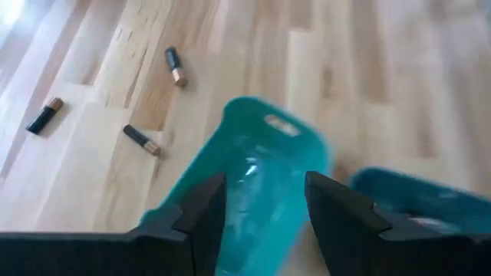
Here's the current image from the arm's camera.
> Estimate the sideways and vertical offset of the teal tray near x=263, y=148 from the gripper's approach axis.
right 7 millimeters and down 44 millimeters
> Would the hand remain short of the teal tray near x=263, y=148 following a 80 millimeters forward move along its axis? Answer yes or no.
yes
